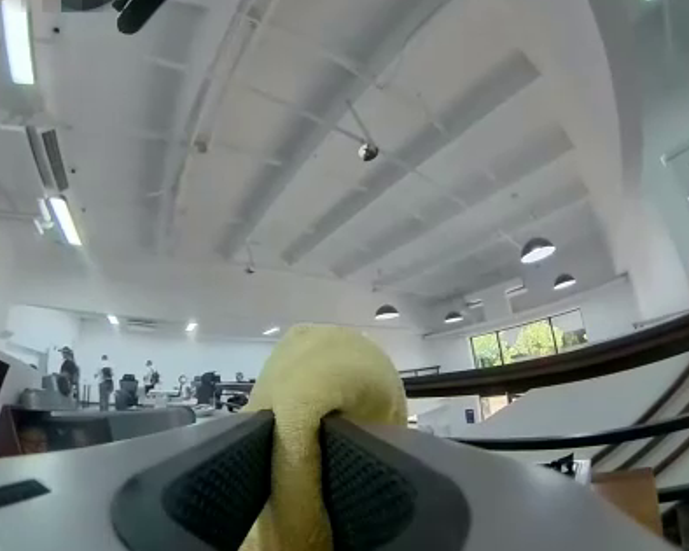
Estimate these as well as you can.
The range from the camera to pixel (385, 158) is 3.6 metres.
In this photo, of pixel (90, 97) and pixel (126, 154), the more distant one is pixel (126, 154).
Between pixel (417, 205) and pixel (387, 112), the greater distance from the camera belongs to pixel (417, 205).
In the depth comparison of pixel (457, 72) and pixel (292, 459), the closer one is pixel (292, 459).
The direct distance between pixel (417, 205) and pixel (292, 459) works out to 4.8 metres.
